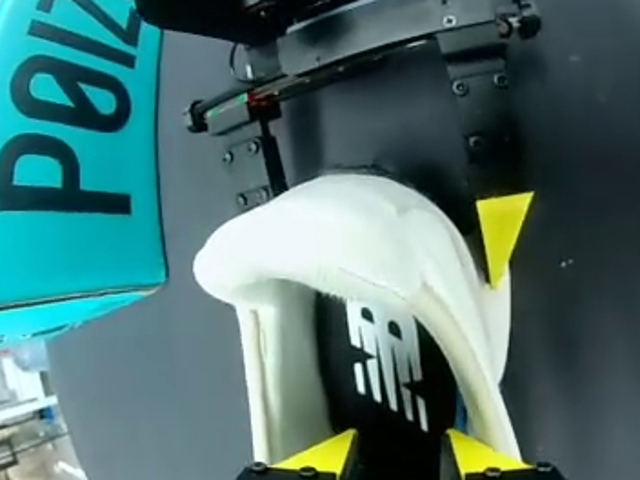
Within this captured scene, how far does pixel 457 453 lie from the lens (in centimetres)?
8.6

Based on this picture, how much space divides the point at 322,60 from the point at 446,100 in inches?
3.10

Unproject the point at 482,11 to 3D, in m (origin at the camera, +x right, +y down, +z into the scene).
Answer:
(0.046, -0.074, 0.098)

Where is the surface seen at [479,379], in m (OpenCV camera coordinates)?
(0.040, 0.036, 0.088)

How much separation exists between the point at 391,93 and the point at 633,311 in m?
0.159

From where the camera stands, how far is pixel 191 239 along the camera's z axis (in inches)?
9.77

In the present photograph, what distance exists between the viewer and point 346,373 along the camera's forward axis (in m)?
0.149

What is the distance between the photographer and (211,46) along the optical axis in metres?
0.255

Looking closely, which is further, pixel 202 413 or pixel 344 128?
pixel 202 413

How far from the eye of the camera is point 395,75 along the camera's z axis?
0.609ft

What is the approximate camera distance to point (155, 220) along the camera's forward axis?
0.853ft

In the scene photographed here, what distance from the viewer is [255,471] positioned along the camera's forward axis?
8.4 centimetres

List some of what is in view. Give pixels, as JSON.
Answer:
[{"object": "black insole", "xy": [390, 370]}]

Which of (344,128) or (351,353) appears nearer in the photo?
(351,353)

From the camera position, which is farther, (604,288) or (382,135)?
(382,135)

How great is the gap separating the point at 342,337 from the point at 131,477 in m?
0.324

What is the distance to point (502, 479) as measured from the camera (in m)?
0.070

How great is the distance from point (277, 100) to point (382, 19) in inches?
2.54
